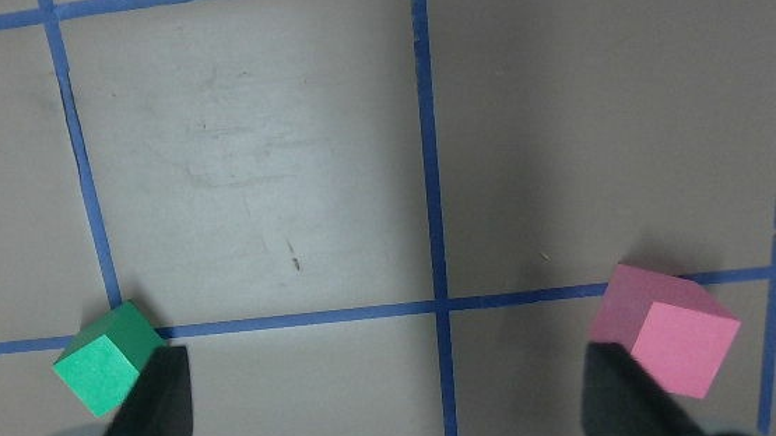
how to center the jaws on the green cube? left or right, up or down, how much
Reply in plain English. Move 7 inches left and 5 inches down to align with the green cube.
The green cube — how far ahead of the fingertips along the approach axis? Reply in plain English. Looks like 10 inches.
